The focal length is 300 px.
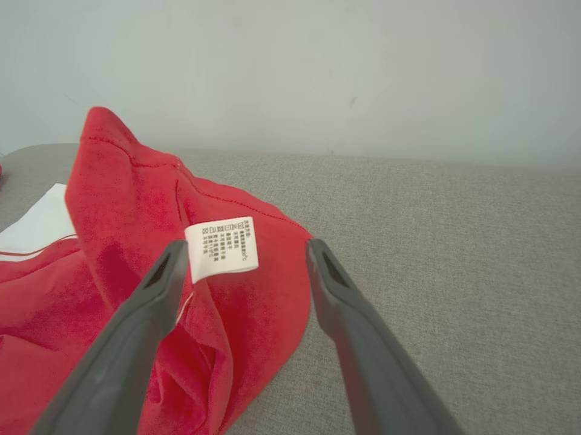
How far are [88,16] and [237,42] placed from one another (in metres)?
0.247

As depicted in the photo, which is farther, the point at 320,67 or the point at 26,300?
the point at 320,67

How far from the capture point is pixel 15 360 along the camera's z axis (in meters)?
0.177

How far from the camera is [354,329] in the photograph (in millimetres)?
75

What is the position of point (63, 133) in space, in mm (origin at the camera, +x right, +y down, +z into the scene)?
(-522, -194, 617)

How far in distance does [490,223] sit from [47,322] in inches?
13.41

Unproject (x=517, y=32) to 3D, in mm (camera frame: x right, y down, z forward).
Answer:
(238, -194, 325)

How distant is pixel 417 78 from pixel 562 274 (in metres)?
0.270

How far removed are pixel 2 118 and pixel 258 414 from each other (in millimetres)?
911

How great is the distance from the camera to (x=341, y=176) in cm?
30.7

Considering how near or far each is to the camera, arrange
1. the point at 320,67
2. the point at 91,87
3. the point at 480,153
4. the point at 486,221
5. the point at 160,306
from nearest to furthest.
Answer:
1. the point at 160,306
2. the point at 486,221
3. the point at 320,67
4. the point at 480,153
5. the point at 91,87

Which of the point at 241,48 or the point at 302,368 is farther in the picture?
the point at 241,48

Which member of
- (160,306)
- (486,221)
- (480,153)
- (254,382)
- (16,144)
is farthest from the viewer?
(16,144)

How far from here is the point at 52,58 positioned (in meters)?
0.477

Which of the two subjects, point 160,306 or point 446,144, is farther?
point 446,144

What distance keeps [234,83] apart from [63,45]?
1.046 ft

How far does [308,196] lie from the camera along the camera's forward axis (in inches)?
11.15

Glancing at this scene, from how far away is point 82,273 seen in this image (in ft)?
0.631

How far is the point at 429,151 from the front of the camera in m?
0.446

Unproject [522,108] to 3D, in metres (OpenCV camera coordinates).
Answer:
(0.278, -0.131, 0.378)

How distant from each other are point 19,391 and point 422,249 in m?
0.296

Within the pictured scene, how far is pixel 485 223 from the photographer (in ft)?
0.807

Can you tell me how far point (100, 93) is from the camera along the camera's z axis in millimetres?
509
